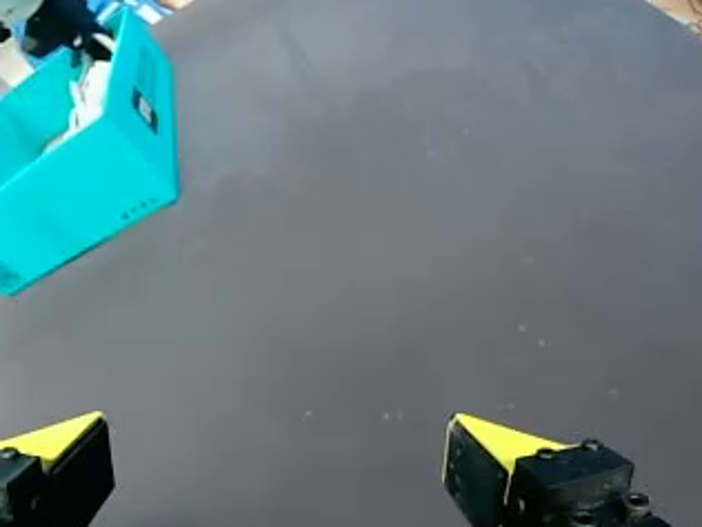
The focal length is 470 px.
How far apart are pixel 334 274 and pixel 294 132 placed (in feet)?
0.649

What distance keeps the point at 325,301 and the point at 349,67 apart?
1.023 feet

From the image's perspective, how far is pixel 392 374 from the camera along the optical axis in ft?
1.061

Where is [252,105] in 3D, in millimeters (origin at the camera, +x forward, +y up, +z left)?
(557, 198, 121)

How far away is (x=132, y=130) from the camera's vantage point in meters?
0.444

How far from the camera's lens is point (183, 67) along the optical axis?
69.4 centimetres

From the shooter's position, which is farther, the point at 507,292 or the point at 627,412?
the point at 507,292

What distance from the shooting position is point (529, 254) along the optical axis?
33.8 centimetres

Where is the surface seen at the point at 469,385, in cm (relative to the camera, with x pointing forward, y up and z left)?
(30.1, -8.1, -8.1)

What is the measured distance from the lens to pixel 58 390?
40.3 centimetres

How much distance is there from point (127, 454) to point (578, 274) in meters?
0.385

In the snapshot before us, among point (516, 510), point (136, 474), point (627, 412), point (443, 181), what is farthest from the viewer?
point (443, 181)

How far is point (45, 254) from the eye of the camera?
0.489 meters

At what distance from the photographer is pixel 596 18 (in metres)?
0.457

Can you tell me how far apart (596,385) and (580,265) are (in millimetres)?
90

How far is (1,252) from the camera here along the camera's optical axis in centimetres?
45.9

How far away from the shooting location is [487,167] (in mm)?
393

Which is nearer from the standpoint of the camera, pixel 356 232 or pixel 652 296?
pixel 652 296

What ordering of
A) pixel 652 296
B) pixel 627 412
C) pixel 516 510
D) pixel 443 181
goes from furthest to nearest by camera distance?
pixel 443 181, pixel 652 296, pixel 627 412, pixel 516 510

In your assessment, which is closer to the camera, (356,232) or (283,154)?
(356,232)

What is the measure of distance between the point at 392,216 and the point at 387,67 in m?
0.220

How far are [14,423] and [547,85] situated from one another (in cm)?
66.7

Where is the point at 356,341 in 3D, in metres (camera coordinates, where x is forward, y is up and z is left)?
(0.345, -0.057, -0.005)
